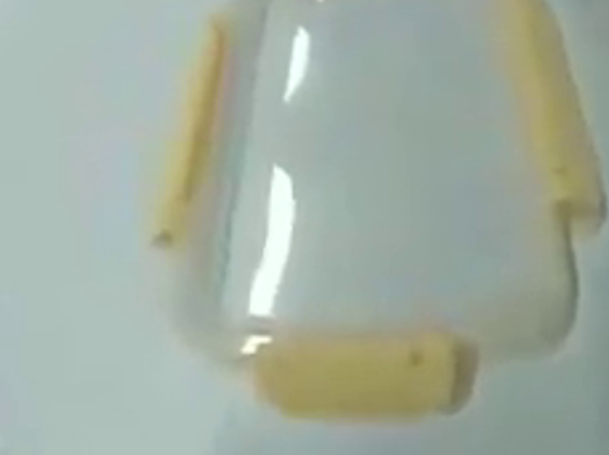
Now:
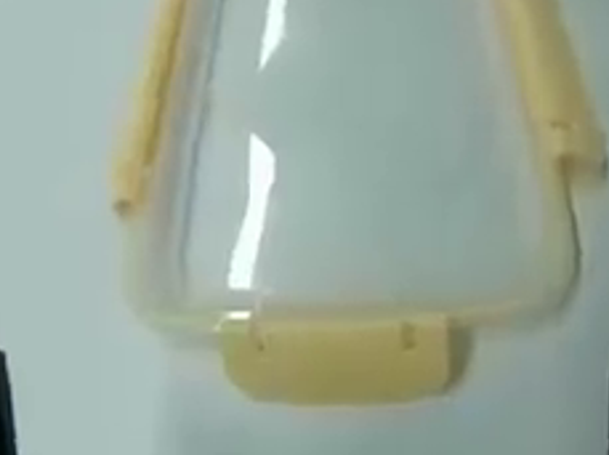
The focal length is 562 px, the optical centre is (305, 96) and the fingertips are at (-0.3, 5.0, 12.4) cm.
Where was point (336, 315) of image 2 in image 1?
[354, 338]
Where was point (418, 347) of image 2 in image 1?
[425, 368]
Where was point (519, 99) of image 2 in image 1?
[527, 146]
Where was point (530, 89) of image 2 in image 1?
[536, 137]
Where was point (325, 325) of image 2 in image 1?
[342, 347]
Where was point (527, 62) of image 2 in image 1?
[535, 113]
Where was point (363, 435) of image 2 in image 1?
[377, 445]
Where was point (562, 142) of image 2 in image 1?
[564, 187]
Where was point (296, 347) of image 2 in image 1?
[317, 366]
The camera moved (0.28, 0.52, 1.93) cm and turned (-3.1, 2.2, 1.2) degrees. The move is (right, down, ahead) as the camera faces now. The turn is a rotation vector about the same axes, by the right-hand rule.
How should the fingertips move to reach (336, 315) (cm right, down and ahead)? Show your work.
Same point in image 1: (354, 338)
Lens distortion: too large to triangulate
Depth ≈ 15.0 cm
Right of the camera ≈ 0.9 cm
Down from the camera ≈ 6.2 cm
From the fingertips = (right, down, depth) - fingertips = (0.9, 6.2, 15.0) - (-0.3, 5.0, 12.4) = (1.2, 1.2, 2.6) cm
Between the fingers? no
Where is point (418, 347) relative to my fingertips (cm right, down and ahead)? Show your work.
Same point in image 1: (425, 368)
Lens distortion: too large to triangulate
Depth ≈ 13.6 cm
Right of the camera ≈ 3.0 cm
Down from the camera ≈ 6.6 cm
From the fingertips = (right, down, depth) - fingertips = (3.0, 6.6, 13.6) - (-0.3, 5.0, 12.4) = (3.3, 1.6, 1.2) cm
Between the fingers? maybe
